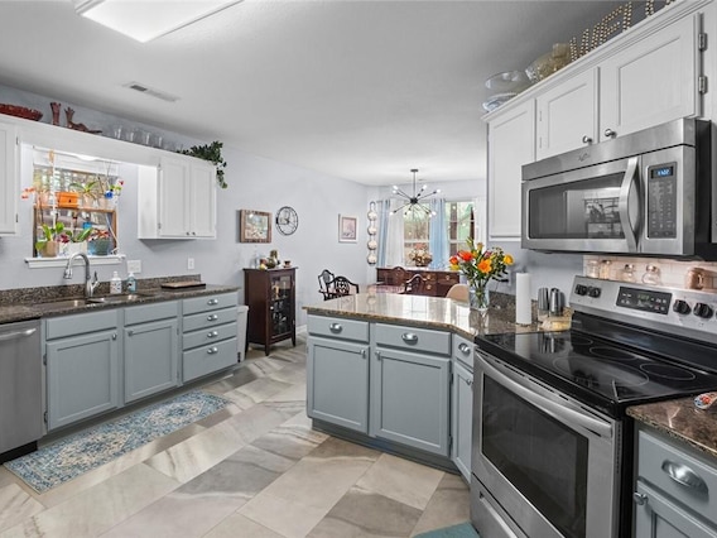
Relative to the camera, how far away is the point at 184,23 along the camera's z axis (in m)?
2.11

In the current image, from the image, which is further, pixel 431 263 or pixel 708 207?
pixel 431 263

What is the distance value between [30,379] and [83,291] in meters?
1.07

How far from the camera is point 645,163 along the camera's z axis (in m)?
1.48

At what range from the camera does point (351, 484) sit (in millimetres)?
2373

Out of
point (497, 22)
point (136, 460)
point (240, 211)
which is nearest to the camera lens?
point (497, 22)

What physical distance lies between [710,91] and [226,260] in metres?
4.79

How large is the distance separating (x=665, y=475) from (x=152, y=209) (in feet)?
14.1

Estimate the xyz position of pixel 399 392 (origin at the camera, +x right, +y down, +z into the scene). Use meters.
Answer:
(0.26, 0.77, 2.55)

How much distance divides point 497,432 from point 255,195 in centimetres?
460

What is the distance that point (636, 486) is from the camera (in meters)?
1.14

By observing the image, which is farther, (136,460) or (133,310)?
(133,310)

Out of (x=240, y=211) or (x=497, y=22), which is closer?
(x=497, y=22)

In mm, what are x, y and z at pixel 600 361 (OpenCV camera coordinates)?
(956, 366, 1576)

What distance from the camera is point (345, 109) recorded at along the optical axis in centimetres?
363

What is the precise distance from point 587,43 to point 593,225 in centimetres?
102

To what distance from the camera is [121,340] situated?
11.0ft

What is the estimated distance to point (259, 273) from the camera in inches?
208

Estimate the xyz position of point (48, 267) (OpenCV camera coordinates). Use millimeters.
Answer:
(-2538, -15, 3479)

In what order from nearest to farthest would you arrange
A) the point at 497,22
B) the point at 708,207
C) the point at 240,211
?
the point at 708,207 → the point at 497,22 → the point at 240,211

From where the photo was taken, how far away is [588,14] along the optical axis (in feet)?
6.80

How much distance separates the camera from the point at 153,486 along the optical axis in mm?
2378

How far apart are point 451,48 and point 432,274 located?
17.2 feet
